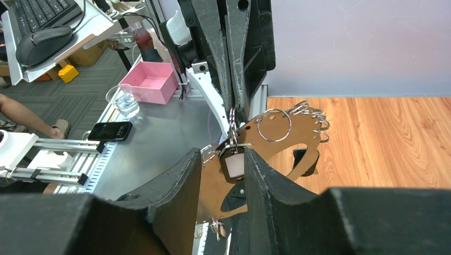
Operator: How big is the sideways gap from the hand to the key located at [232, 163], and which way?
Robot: right by 0.013 m
